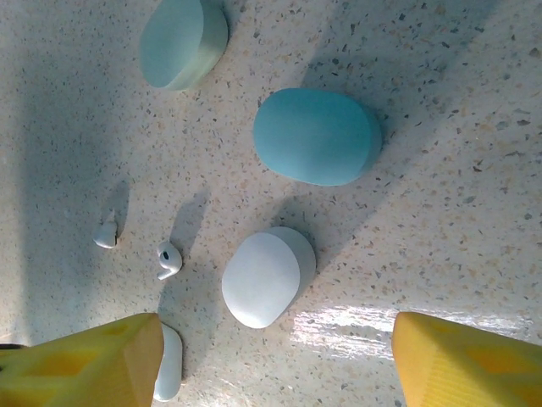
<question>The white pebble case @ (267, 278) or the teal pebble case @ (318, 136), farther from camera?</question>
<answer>The white pebble case is further away.</answer>
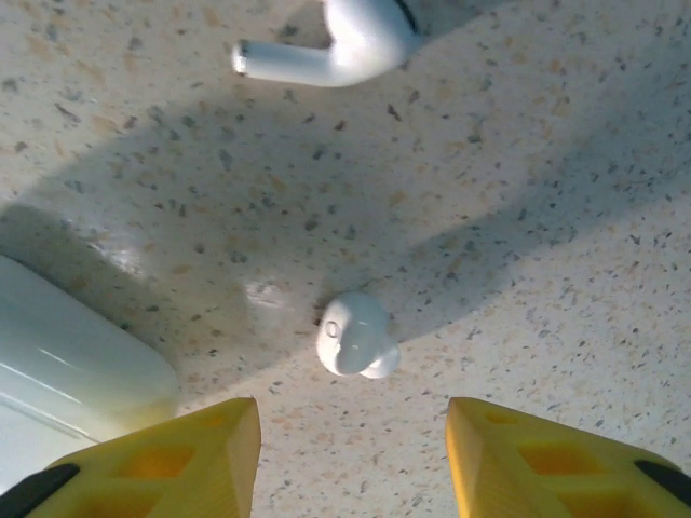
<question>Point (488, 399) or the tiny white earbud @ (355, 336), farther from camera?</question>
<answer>Point (488, 399) is further away.</answer>
